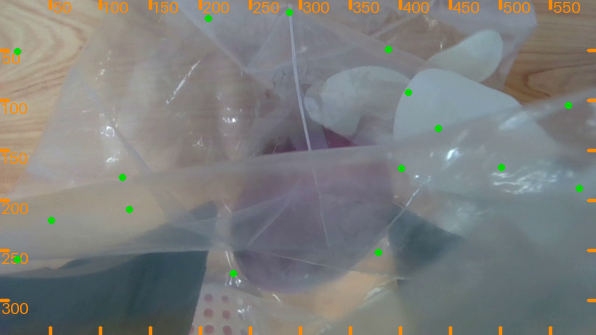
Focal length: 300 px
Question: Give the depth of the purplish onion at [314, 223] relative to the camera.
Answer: approx. 12.3 cm

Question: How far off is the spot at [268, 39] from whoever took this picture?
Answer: approx. 11.4 cm

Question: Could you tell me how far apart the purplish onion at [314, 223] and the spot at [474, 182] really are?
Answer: approx. 7.9 cm

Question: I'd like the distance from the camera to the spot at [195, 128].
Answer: approx. 13.5 cm

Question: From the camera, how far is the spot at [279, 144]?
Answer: approx. 13.4 cm

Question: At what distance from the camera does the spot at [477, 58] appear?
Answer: approx. 12.8 cm

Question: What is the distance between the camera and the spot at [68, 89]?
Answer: approx. 12.1 cm

